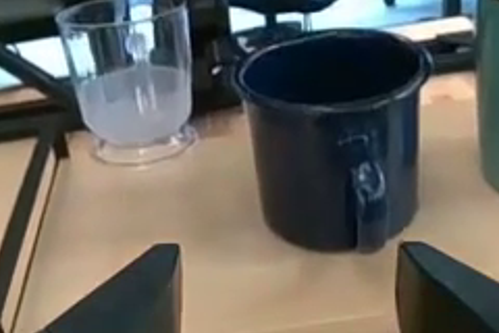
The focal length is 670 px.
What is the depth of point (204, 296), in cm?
34.4
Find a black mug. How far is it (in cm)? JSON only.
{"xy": [337, 123], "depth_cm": 31.1}
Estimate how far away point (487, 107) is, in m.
0.368
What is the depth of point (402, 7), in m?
3.485
